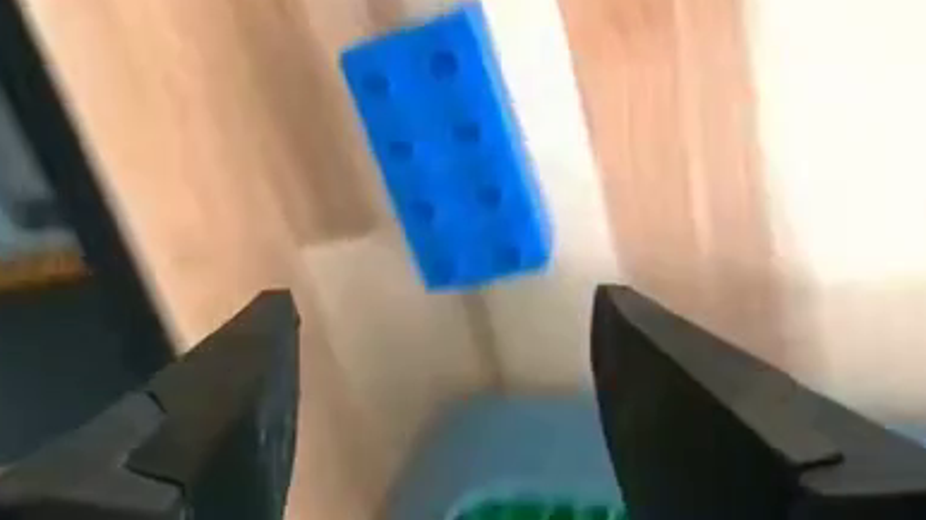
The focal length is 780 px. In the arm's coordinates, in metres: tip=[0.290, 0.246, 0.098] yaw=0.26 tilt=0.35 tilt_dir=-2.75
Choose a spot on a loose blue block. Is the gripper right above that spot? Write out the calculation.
Loose blue block: at (449, 171)
Spot straight below the gripper: (527, 141)
Offset right in the picture ≈ -0.018 m
Offset up in the picture ≈ -0.008 m
Picture right, in the arm's axes = (cos(yaw), sin(yaw)) = (cos(0.26), sin(0.26)) = (0.966, 0.257)
Picture up, in the arm's axes = (-sin(yaw), cos(yaw)) = (-0.257, 0.966)
Move = offset right * picture right + offset up * picture up = -0.018 * (0.966, 0.257) + (-0.008) * (-0.257, 0.966) = (-0.015, -0.012) m
New position = tip + move = (0.290, 0.246) + (-0.015, -0.012) = (0.275, 0.234) m
Length of the move = sqrt((-0.015)^2 + (-0.012)^2) = 0.019 m
Lined up (within 0.02 m)? 0.019 < 0.02, so yes
